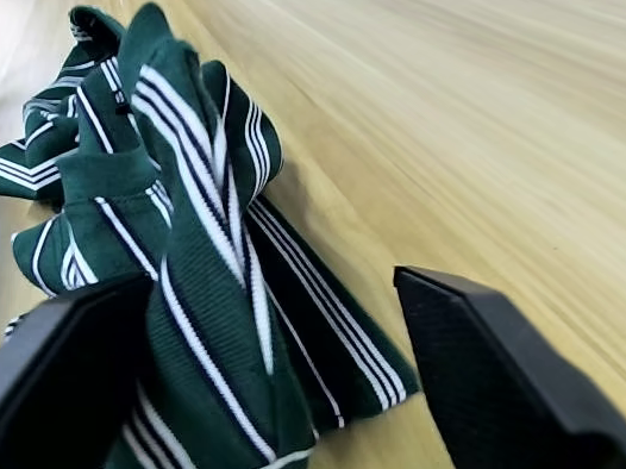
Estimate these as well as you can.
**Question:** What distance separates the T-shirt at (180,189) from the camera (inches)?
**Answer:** About 3.2 in.

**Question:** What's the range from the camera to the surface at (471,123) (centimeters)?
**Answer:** 20.5 cm from the camera.

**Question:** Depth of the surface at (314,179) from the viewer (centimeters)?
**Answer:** Roughly 19.1 cm.

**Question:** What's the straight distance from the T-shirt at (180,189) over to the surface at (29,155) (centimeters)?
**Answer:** That's roughly 14.9 cm.

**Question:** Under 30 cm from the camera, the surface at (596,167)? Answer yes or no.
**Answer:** yes

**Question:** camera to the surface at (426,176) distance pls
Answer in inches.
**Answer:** It's 7.1 in away.

